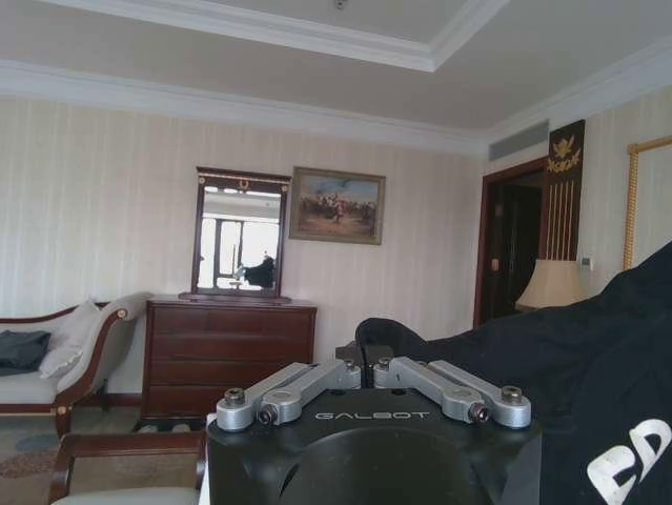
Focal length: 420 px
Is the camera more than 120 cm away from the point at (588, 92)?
yes
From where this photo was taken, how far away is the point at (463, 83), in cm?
Roughly 287 cm from the viewpoint.
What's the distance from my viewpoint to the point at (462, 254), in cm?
I'd estimate 382 cm.
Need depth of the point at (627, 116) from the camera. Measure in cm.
Maybe 240 cm.
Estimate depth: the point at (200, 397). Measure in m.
2.84 m, roughly.
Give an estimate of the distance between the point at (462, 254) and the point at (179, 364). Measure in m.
The distance is about 2.56 m.
